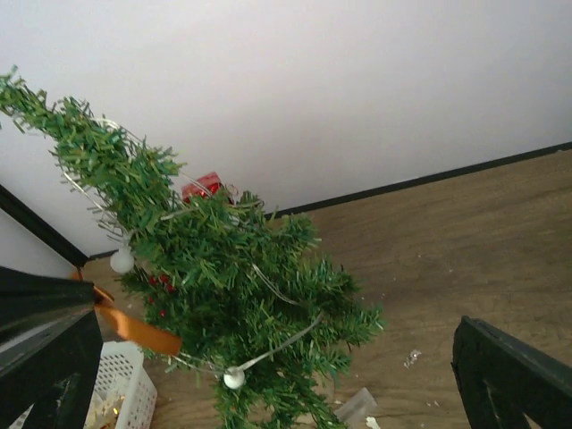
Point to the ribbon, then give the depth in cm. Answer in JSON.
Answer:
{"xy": [134, 329], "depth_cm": 21.4}

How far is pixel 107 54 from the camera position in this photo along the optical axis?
0.57m

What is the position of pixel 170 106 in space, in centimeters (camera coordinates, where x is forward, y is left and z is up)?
(63.3, 20.8, 19.6)

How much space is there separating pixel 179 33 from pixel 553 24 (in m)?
0.57

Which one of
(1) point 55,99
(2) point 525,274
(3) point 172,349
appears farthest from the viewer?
(1) point 55,99

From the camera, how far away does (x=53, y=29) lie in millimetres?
545

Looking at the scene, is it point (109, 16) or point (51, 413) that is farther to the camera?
point (109, 16)

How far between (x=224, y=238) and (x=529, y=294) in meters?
0.45

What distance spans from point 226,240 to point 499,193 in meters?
0.55

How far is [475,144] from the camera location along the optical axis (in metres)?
0.67

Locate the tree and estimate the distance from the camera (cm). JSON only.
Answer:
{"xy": [223, 268], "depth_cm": 25.3}

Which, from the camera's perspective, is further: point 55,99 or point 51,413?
point 55,99

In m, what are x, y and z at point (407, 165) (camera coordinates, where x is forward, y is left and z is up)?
(0.709, -0.251, 0.099)

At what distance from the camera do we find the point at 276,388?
0.29m

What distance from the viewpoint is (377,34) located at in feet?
1.76

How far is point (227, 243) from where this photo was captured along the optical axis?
0.855 feet

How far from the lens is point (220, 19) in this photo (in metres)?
0.53

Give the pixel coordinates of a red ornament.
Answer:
(204, 186)

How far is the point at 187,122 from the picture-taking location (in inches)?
25.84

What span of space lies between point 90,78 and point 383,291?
614 mm
